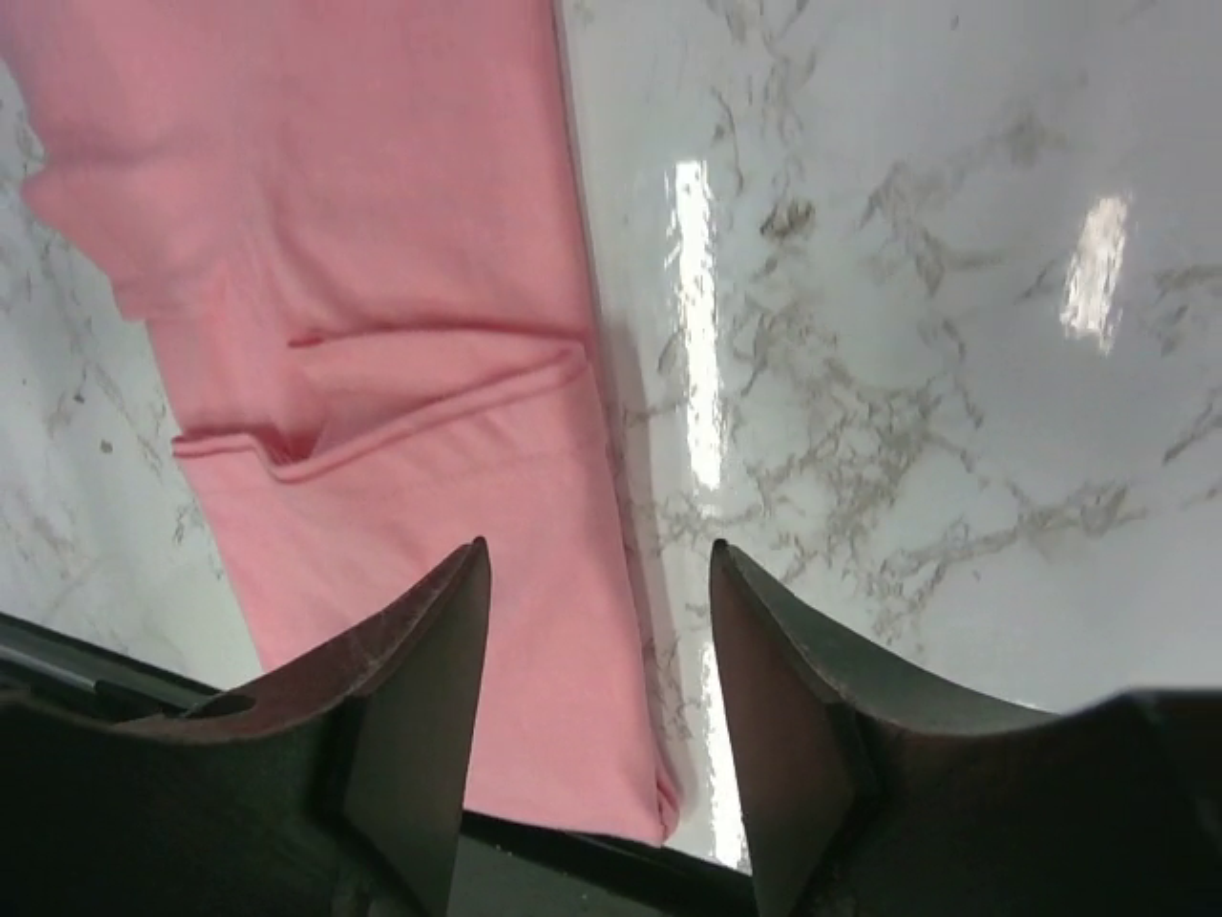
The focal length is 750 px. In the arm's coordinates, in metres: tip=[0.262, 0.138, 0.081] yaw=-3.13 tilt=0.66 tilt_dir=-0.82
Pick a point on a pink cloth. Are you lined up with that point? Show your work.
Pink cloth: pixel (319, 191)
Where the gripper would land if lowered straight down: (718, 445)
Gap right in the image: about -0.125 m
Gap up in the image: about 0.065 m
Image right, in the arm's axes = (cos(yaw), sin(yaw)) = (cos(-3.13), sin(-3.13)) = (-1.000, -0.012)
Image up, in the arm's axes = (-sin(yaw), cos(yaw)) = (0.012, -1.000)
Move = gap right * image right + gap up * image up = -0.125 * (-1.000, -0.012) + 0.065 * (0.012, -1.000) = (0.126, -0.064) m
Goal = tip + move = (0.262, 0.138) + (0.126, -0.064) = (0.388, 0.074) m
Length of the move = sqrt(0.126^2 + (-0.064)^2) = 0.141 m
Lined up (within 0.02 m)? 0.141 >= 0.02, so no
